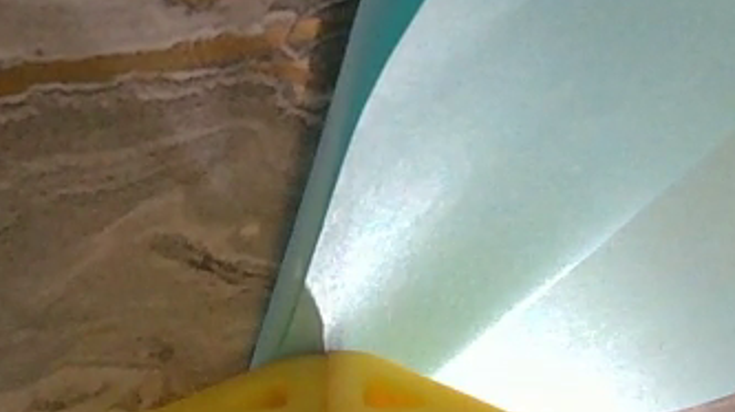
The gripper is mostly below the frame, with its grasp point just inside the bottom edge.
The arm's lateral step to align the jaws with the unmarked teal paper at <621, 122> is 32 mm right.
From the viewpoint of this photo, the unmarked teal paper at <621, 122> is 92 mm away.
On the wrist cam picture, the unmarked teal paper at <621, 122> is away from where the fingers aim, vertically, by 28 mm up.
